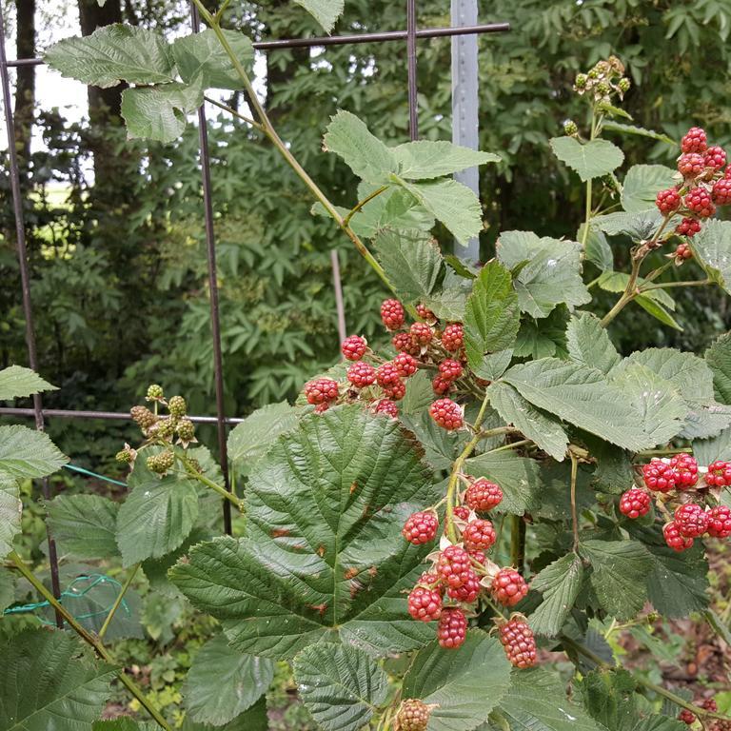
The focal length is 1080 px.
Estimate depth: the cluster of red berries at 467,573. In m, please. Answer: around 0.514 m
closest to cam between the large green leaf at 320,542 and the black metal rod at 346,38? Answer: the large green leaf
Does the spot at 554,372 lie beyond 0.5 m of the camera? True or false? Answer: true
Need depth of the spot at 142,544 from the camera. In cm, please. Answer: around 76.0 cm
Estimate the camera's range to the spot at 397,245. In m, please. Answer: around 0.724 m
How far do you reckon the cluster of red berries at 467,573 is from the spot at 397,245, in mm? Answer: around 281 mm
